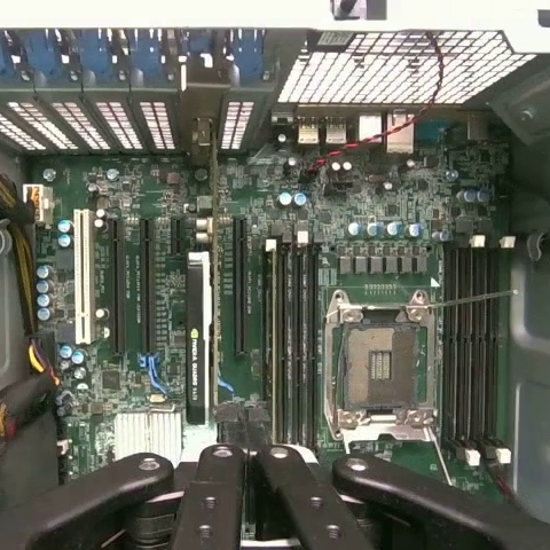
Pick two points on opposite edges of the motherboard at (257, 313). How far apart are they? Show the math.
True size ≈ 31.7 cm
Edge pixels: (39, 308), (506, 320)
Size in the image = √((506 − 39)² + (320 − 308)²) = 467 px
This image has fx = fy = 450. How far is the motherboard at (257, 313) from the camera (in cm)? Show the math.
Distance = focal length × true size / size in the image = 450 × 31.7 / 467 = 30.5 cm
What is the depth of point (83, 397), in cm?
30.2
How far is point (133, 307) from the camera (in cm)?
30.2
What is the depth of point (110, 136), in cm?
26.0
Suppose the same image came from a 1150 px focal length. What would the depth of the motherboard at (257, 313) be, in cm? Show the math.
Distance = focal length × true size / size in the image = 1150 × 31.7 / 467 = 78.1 cm
